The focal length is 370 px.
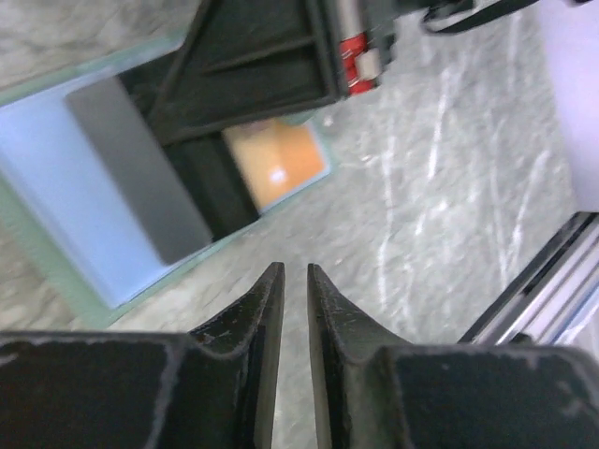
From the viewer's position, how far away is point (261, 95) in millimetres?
149

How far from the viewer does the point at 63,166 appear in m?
0.158

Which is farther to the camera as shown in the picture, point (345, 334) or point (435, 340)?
point (435, 340)

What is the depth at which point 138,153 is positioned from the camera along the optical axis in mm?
170

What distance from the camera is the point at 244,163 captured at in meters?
0.193

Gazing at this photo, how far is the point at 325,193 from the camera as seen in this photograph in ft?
0.750

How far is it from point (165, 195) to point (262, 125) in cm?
6.4

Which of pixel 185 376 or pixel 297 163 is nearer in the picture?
pixel 185 376

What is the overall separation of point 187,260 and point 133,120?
2.85 inches

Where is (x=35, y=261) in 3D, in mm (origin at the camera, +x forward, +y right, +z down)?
(157, -114, 15)

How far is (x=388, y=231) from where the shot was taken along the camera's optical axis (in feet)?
0.846

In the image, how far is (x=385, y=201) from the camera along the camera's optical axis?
0.833ft

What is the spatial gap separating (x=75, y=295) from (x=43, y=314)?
0.57 inches

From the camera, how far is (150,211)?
0.569 ft

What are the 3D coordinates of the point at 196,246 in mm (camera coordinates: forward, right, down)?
(184, -52, 10)

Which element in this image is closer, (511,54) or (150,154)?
(150,154)

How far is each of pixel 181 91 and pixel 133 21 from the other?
52 mm
